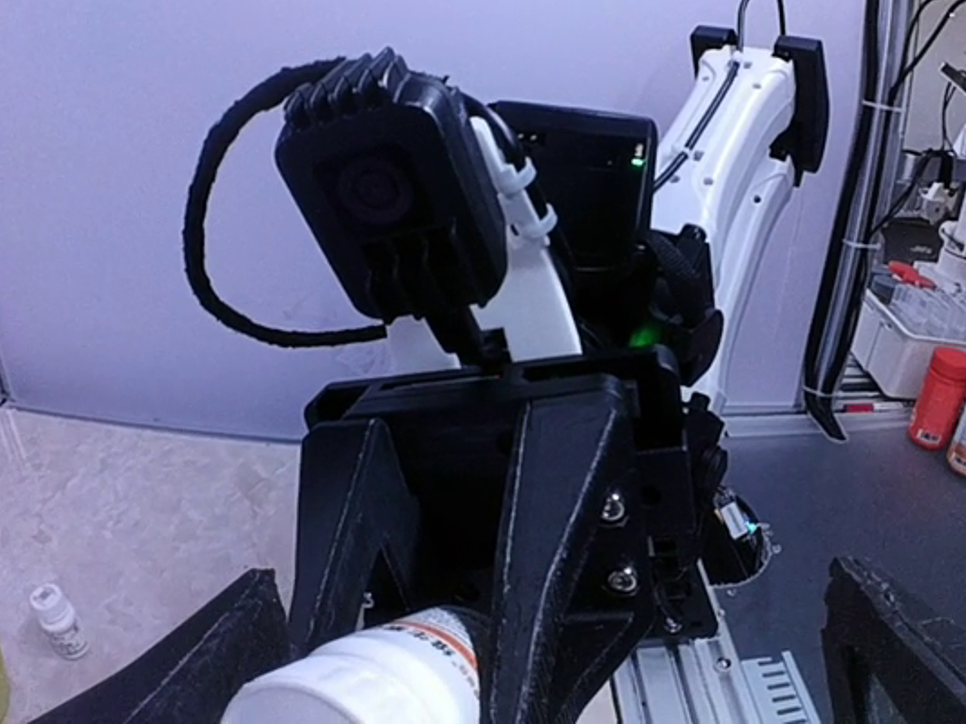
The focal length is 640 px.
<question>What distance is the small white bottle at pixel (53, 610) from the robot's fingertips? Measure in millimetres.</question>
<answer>410 millimetres</answer>
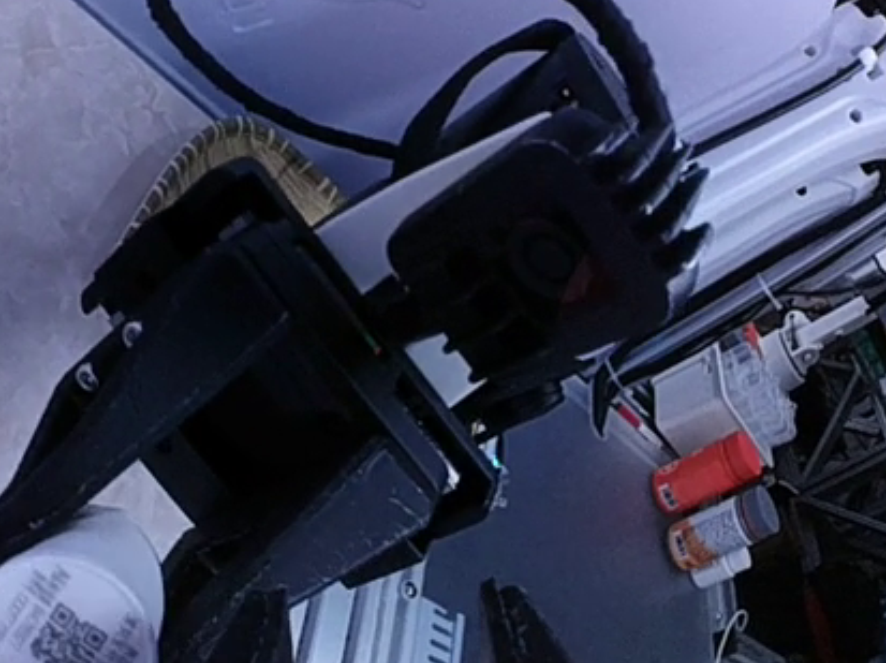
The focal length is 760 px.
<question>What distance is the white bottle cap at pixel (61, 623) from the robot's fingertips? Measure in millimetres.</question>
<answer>44 millimetres</answer>
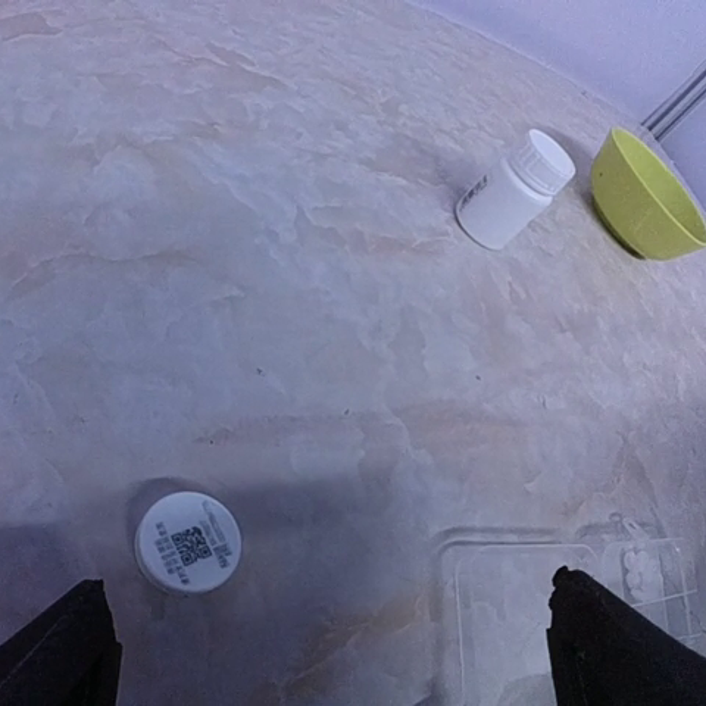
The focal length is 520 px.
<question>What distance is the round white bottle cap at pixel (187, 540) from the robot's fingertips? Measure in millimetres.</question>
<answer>42 millimetres</answer>
